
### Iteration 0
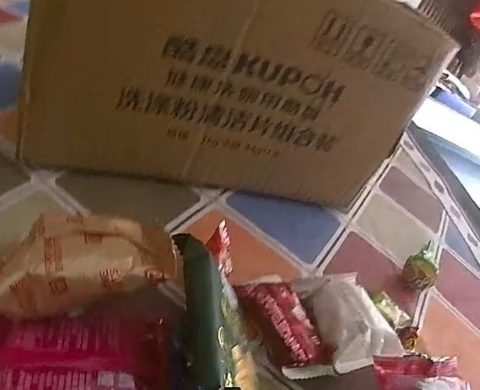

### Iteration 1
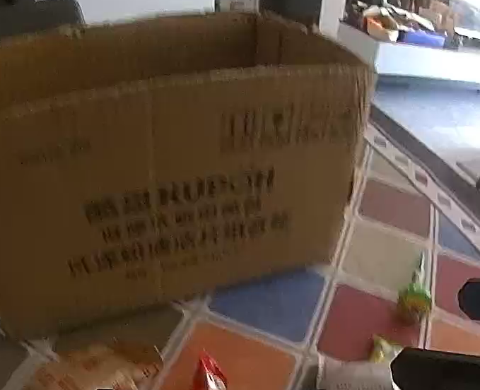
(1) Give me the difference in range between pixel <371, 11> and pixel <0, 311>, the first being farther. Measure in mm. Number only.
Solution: 1976
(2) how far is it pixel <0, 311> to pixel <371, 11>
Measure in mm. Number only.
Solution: 2417
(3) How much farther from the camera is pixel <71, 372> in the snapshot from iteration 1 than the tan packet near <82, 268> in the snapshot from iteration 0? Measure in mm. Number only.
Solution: 35
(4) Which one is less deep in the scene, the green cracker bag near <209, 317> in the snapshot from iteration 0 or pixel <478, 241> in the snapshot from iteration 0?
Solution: green cracker bag near <209, 317> in the snapshot from iteration 0
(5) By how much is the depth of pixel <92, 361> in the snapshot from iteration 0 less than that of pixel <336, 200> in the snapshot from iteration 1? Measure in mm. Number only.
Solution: 131
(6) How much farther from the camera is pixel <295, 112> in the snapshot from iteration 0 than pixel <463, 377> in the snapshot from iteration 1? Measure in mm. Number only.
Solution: 136
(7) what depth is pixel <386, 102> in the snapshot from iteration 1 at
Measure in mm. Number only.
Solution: 2410
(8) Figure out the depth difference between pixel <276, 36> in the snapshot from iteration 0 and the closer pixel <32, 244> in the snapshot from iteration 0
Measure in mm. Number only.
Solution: 58
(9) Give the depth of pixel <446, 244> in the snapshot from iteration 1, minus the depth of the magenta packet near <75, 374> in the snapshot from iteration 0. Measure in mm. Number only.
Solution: 212
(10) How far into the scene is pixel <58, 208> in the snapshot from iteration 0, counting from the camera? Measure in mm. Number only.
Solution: 218
